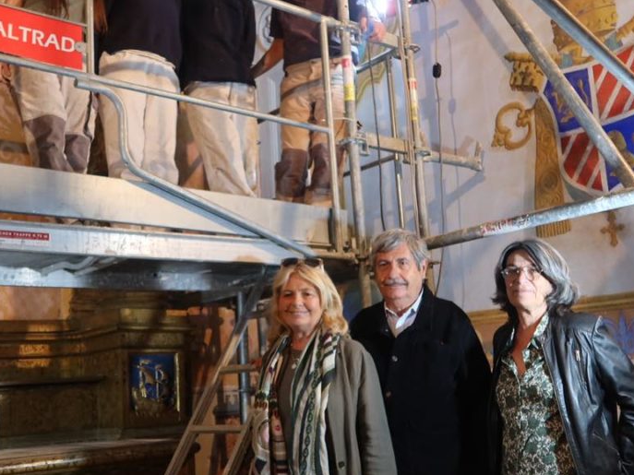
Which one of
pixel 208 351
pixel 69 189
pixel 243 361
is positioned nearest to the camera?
pixel 69 189

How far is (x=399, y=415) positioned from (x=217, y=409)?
2.25m

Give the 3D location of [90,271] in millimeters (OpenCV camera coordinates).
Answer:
(-1066, 161, 3387)

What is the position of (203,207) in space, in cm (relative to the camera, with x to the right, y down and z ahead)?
(-49, -13, 311)

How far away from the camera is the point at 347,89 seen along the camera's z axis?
3652 millimetres

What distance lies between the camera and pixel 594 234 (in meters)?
4.01

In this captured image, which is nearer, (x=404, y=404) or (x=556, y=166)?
(x=404, y=404)

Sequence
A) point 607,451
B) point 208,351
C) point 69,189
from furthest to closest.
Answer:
point 208,351, point 69,189, point 607,451

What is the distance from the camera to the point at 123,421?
440cm

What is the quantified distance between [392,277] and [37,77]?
6.23 feet

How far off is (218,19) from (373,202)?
1.86m

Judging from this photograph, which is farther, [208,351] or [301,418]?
[208,351]

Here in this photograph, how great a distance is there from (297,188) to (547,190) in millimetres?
1401

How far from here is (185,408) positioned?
4.64 meters

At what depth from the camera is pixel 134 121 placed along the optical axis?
3475 millimetres

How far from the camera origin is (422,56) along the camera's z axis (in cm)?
494

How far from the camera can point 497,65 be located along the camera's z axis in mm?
4525

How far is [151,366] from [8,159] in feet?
5.26

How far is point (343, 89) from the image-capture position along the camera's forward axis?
3861mm

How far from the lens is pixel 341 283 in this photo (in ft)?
13.5

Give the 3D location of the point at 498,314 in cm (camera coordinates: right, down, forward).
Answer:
(105, 45, 435)

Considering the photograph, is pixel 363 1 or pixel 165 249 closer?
pixel 165 249

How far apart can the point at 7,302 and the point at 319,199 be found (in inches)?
84.7
